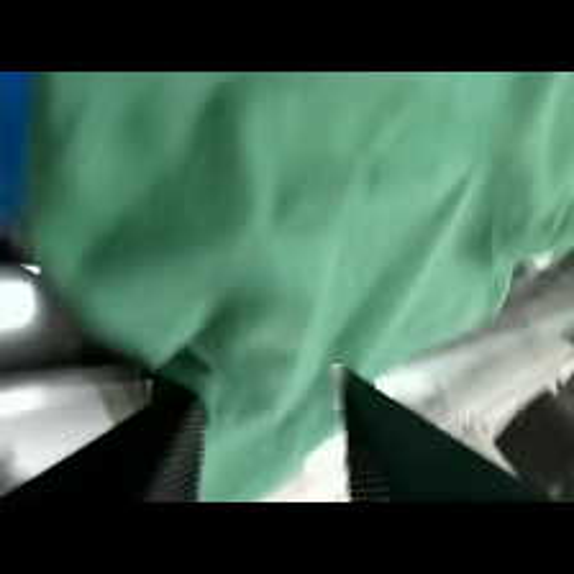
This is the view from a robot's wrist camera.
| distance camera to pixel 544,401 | 61.4 centimeters |
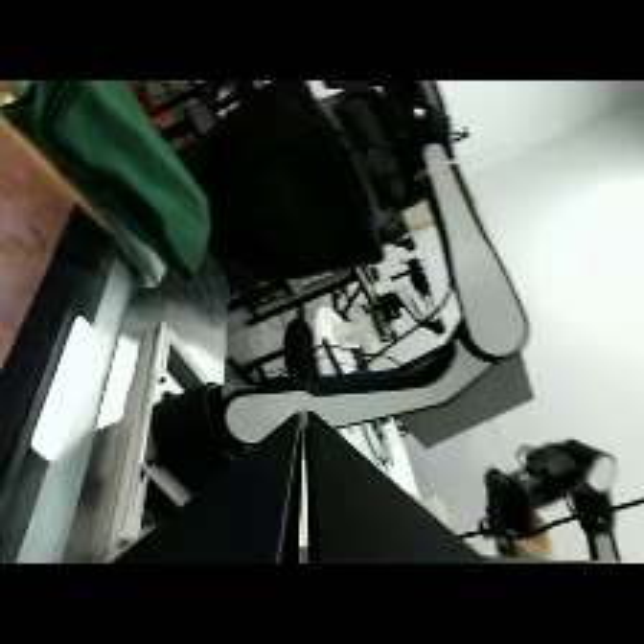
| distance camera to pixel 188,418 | 73.6 centimeters |
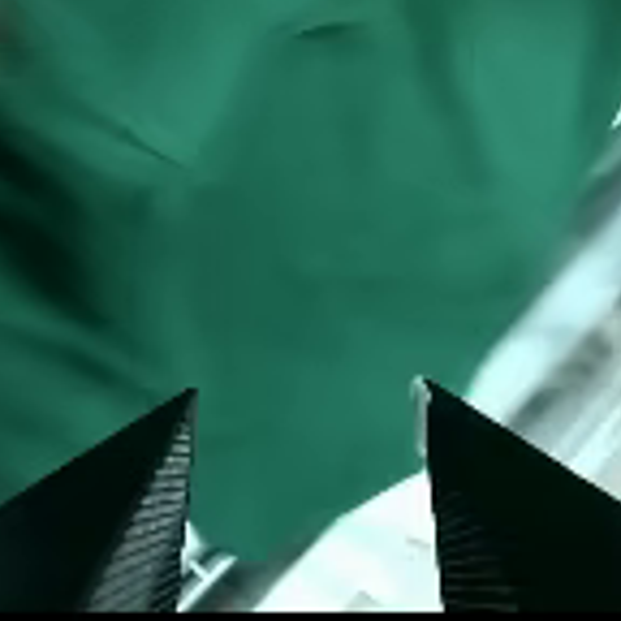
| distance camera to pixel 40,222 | 35.7 centimeters |
